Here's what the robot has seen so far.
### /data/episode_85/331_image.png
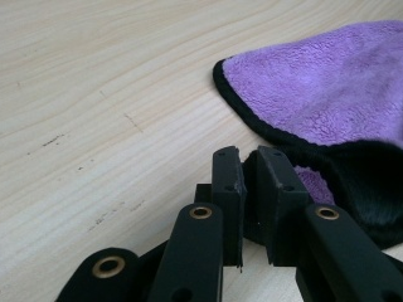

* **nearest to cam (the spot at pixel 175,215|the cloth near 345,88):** the spot at pixel 175,215
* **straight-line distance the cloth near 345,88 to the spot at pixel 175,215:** 16.3cm
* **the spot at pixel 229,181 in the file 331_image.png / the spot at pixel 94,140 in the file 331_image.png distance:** 11.5cm
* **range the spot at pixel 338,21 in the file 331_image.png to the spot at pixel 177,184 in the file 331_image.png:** 24.6cm
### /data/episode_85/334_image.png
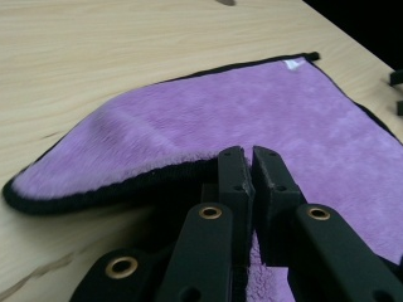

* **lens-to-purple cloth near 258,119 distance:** 26.3cm
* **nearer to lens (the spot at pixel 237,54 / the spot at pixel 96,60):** the spot at pixel 96,60
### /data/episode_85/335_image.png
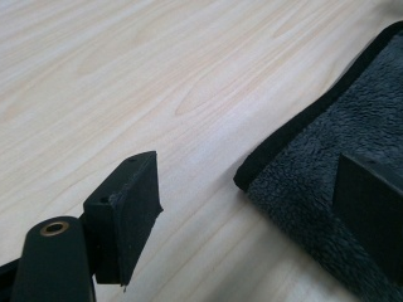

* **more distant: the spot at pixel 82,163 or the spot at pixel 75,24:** the spot at pixel 75,24
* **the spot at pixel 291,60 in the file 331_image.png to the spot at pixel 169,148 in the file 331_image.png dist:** 12.6cm
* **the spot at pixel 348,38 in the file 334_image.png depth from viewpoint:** 52.4cm
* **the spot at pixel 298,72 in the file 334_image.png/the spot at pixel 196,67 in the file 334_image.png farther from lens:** the spot at pixel 298,72 in the file 334_image.png
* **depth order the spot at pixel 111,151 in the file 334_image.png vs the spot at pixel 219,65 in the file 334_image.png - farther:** the spot at pixel 219,65 in the file 334_image.png
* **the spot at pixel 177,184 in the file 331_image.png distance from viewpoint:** 16.1cm
